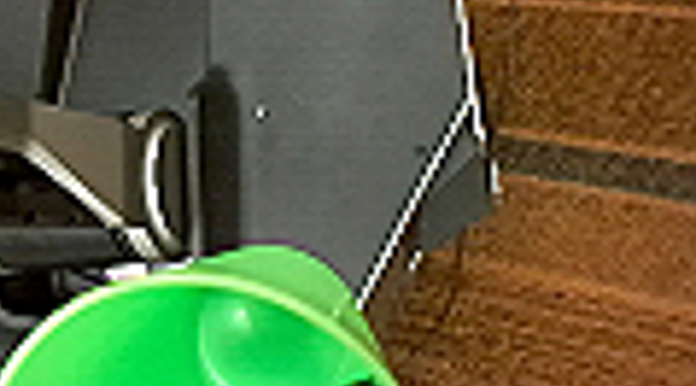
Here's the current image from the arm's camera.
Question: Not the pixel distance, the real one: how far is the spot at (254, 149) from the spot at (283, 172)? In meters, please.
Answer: 0.034m

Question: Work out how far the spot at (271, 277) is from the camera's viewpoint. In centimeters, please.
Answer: 13.9cm

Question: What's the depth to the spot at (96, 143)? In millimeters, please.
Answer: 355mm

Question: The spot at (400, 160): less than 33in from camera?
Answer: Yes

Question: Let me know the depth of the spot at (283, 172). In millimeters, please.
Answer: 428mm

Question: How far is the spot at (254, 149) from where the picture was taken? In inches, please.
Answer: 17.2in

